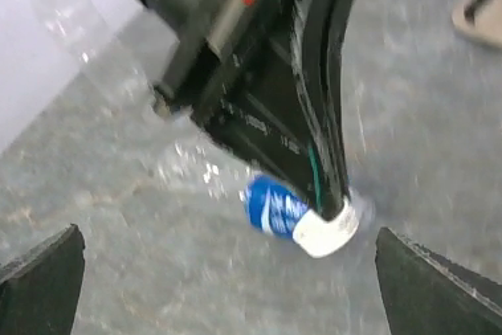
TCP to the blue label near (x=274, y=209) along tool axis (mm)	161
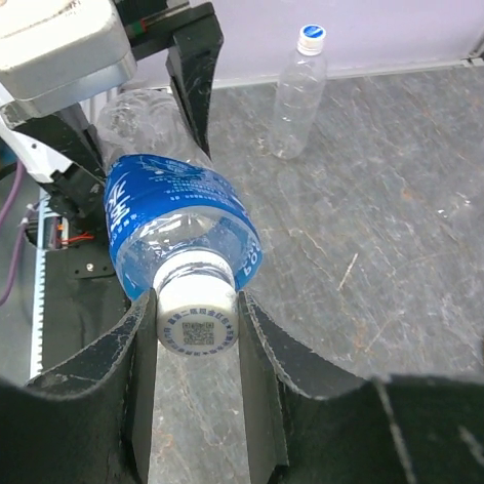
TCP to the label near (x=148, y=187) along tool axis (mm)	44
